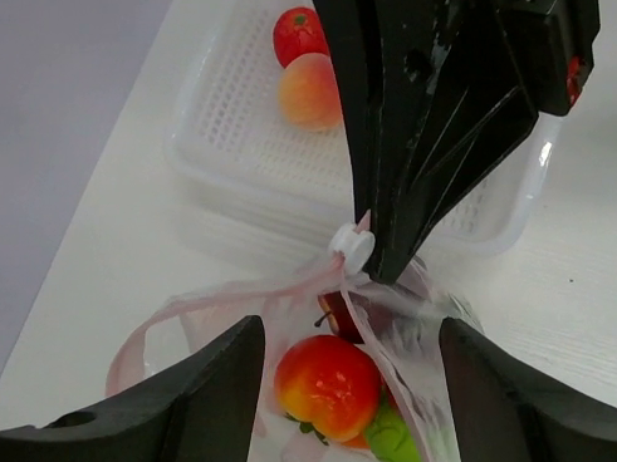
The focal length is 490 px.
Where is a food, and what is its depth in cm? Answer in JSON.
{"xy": [308, 98], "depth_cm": 47.9}
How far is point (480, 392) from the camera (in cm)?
10.8
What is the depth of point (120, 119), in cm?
62.0
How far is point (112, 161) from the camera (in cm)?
60.8
